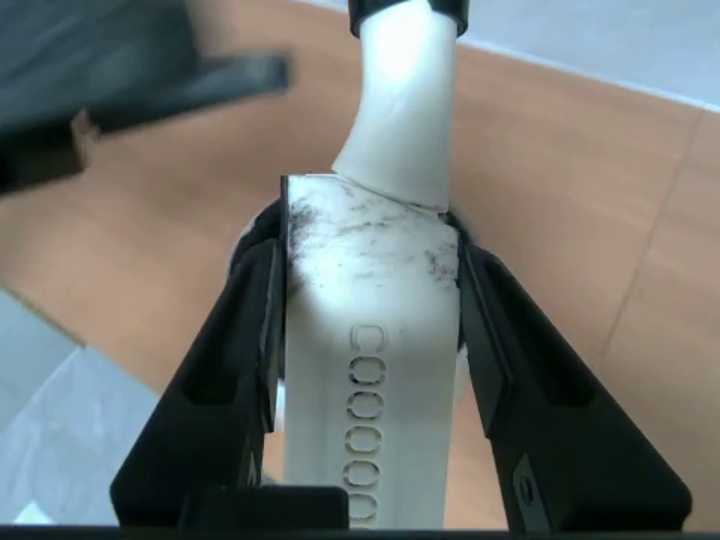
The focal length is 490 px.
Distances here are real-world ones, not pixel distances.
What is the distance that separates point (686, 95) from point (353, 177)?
63.6 centimetres

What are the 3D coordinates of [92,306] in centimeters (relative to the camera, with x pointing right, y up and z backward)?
(-28.3, -3.9, -50.3)

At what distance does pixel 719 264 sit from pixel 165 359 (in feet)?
1.784

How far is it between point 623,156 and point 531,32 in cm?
20.4

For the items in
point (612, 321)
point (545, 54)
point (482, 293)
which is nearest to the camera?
point (482, 293)

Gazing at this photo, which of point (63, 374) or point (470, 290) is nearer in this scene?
point (470, 290)

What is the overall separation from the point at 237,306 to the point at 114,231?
0.524 m

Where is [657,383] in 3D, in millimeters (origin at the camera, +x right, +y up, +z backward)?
(255, -97, -435)

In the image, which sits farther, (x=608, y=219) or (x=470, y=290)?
(x=608, y=219)

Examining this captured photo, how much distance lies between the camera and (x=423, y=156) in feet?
0.397

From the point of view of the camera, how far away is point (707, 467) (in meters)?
0.397

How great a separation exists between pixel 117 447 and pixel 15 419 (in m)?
0.339

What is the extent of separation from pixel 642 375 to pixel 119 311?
1.645 ft

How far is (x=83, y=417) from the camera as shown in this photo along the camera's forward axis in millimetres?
1296

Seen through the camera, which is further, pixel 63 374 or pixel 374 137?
pixel 63 374

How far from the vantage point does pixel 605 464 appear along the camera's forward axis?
0.236 feet

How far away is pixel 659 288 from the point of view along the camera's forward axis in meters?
0.482

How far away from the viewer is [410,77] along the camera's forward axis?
0.384ft

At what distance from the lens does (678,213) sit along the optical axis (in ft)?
1.716

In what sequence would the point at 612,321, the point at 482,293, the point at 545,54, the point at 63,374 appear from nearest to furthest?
the point at 482,293
the point at 612,321
the point at 545,54
the point at 63,374

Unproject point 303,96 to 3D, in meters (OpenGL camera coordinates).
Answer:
(-0.077, 0.235, -0.661)

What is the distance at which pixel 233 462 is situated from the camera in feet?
0.233

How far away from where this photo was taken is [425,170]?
0.399ft
